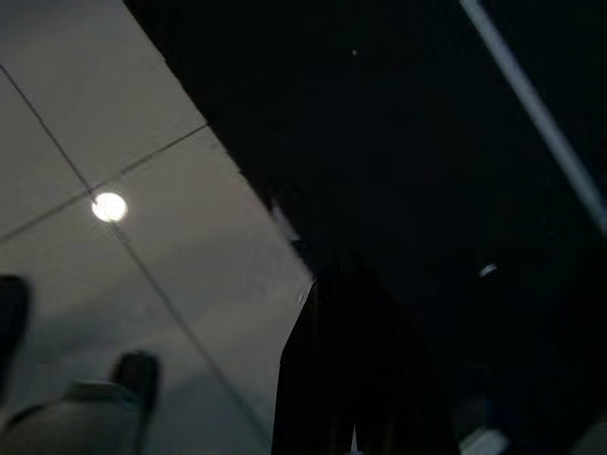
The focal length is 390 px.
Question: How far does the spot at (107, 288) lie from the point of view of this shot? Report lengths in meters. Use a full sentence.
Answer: The distance from the camera to the spot at (107, 288) is 0.569 m.

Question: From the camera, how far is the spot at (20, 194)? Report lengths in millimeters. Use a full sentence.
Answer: The spot at (20, 194) is at a depth of 558 mm.

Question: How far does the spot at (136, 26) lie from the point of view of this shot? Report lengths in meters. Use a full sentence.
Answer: The camera is separated from the spot at (136, 26) by 0.605 m.

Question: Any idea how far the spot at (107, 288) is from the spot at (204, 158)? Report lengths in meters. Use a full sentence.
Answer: Between the spot at (107, 288) and the spot at (204, 158), the distance is 0.238 m.

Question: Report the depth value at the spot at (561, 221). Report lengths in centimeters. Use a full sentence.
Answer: Seen from the camera, the spot at (561, 221) lies at a depth of 80.1 cm.

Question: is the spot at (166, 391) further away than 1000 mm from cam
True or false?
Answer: False.

